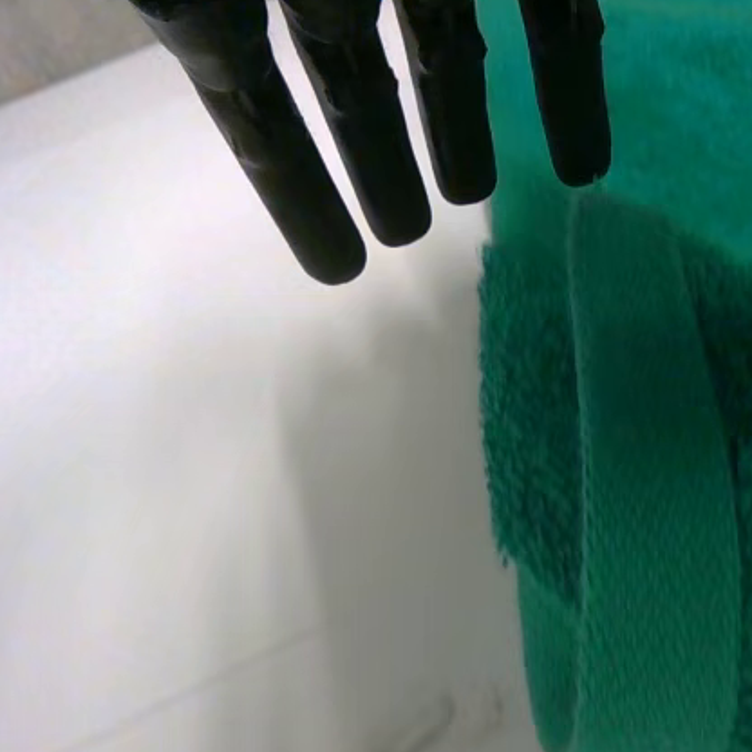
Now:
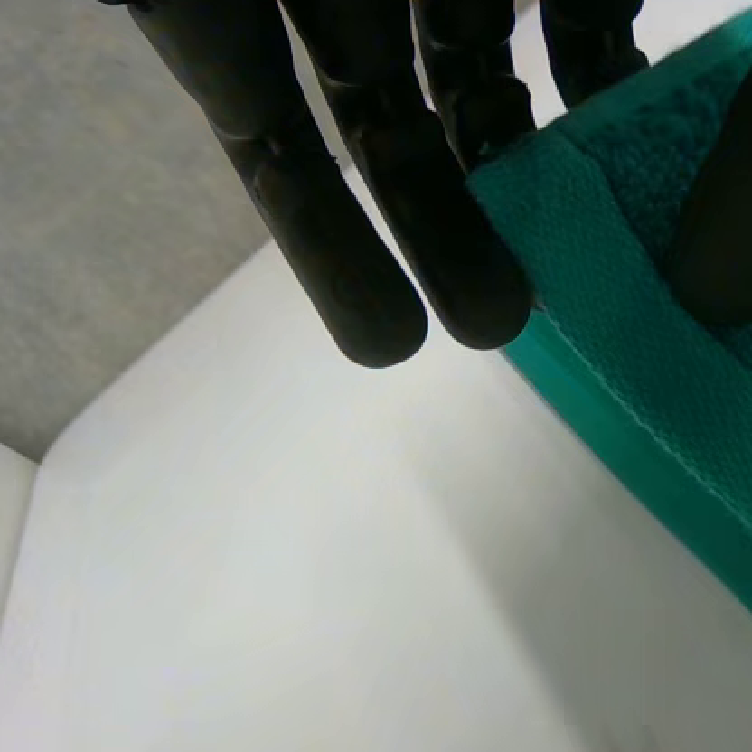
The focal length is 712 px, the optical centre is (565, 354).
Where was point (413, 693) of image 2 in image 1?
[233, 537]
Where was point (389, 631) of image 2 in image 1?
[233, 458]
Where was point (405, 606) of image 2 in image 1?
[263, 436]
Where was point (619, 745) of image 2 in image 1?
[455, 684]
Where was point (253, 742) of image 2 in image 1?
[29, 529]
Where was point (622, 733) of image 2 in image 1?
[465, 671]
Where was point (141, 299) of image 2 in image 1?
[94, 8]
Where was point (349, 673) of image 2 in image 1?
[169, 489]
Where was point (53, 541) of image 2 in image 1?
out of view
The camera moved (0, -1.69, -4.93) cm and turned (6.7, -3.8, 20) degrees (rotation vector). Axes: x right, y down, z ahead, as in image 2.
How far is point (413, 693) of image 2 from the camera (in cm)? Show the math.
In image 1: (233, 537)
Lens distortion: small
Corrected for the turn = (233, 537) rotated by (-6.7, 3.8, -20) degrees = (372, 720)
Parallax in x = 372 - 413 = -41 px
Pixels from centre = 372 - 565 = -193 px
Depth = (focal length · move right - pixels from centre · move ahead) / parallax = (712 · 0 - (-193) · (-4.93)) / (-41) = (0 - 951.49) / (-41) = -951.49 / (-41) = 23.2 cm
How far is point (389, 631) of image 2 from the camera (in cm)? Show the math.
In image 1: (233, 458)
Lens distortion: small
Corrected for the turn = (233, 458) rotated by (-6.7, 3.8, -20) degrees = (348, 641)
Parallax in x = 348 - 389 = -41 px
Pixels from centre = 348 - 565 = -217 px
Depth = (focal length · move right - pixels from centre · move ahead) / parallax = (712 · 0 - (-217) · (-4.93)) / (-41) = (0 - 1069.81) / (-41) = -1069.81 / (-41) = 26.1 cm
